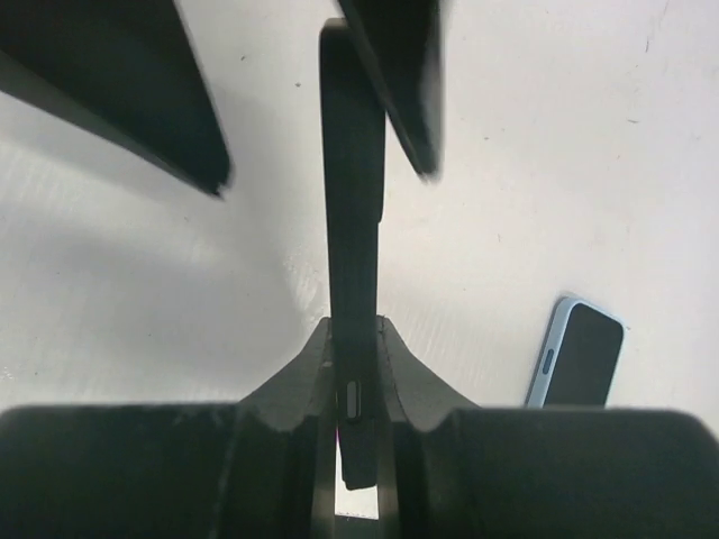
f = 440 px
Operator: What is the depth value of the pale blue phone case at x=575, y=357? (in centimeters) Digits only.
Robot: 33
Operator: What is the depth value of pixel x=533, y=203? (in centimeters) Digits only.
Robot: 32
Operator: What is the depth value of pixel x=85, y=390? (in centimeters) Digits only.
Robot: 20
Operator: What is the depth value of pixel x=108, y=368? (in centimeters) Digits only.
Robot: 21
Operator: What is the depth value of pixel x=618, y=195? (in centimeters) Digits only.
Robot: 36
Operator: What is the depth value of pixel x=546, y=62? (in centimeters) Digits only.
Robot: 32
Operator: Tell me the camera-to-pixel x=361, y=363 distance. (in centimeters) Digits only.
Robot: 12
